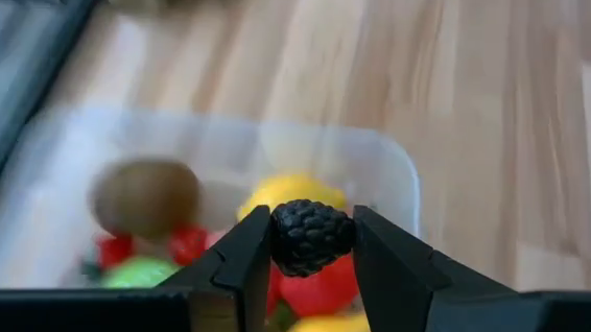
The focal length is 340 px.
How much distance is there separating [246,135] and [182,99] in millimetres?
63

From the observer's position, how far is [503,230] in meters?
0.21

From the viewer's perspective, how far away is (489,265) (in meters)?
0.20

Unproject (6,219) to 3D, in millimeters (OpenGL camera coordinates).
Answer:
(-214, -40, -242)

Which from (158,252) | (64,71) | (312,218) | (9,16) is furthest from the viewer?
(9,16)

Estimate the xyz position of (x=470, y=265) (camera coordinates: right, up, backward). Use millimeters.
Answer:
(104, -60, -204)

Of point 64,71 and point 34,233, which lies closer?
point 34,233

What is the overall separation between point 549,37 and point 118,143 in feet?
1.10

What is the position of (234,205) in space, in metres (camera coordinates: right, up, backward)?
(-0.042, -0.027, -0.230)

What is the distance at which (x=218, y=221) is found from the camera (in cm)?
22.7

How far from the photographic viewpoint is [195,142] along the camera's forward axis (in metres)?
0.25

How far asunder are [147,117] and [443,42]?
0.774 feet

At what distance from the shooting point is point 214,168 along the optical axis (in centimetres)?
24.1

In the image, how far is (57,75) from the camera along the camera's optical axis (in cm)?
28.6

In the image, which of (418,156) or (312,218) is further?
(418,156)

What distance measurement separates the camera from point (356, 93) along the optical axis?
252 millimetres

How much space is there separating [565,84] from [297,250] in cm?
25.2

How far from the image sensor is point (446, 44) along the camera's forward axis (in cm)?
26.0

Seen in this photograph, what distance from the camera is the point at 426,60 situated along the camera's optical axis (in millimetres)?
257

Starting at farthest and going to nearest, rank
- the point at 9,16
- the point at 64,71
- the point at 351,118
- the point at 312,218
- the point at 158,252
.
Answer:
the point at 9,16
the point at 64,71
the point at 351,118
the point at 158,252
the point at 312,218

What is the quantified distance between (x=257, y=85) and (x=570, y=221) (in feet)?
0.74

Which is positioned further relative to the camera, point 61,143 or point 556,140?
point 61,143

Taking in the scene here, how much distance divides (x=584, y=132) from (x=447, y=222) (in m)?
0.11
